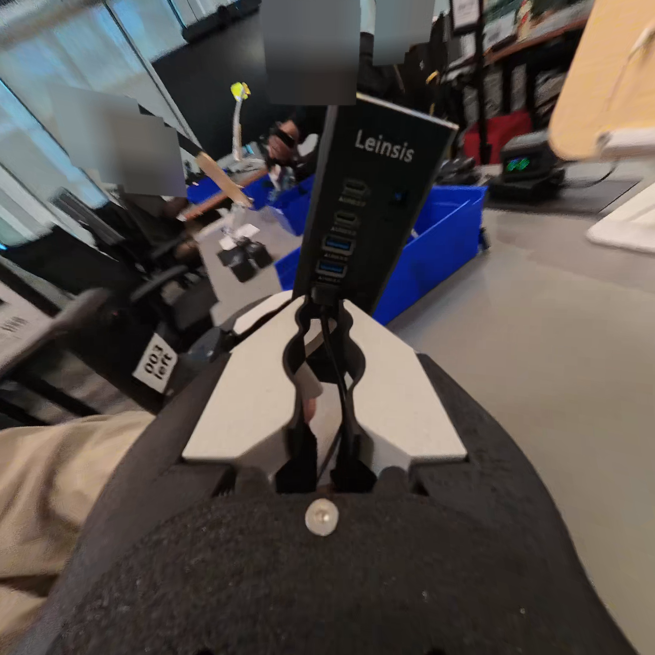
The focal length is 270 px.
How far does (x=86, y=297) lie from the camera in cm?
17.5

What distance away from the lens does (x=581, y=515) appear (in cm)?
19.7

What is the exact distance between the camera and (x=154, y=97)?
3.839 metres

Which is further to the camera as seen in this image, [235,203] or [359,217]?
[235,203]

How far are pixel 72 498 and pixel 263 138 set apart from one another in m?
3.938

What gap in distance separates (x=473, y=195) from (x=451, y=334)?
0.702 feet

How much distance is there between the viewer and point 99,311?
17.4cm

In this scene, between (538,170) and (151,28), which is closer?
(538,170)

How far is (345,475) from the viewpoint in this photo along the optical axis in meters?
0.262

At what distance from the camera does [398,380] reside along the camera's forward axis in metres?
0.083

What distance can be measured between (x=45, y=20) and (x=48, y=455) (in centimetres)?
554.5

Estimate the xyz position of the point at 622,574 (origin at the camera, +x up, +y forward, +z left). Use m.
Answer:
(-0.154, 0.171, -0.184)

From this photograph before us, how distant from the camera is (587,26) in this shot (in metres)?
0.298

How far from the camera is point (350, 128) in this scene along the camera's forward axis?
0.339ft

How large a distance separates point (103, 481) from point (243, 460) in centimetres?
30.4

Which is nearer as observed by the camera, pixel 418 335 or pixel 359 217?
pixel 359 217

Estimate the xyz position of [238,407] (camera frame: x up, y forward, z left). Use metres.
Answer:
(-0.022, 0.075, 0.024)

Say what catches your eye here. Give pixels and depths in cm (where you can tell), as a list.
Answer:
- black USB cable (340,383)
- hub (367,212): 12.4 cm
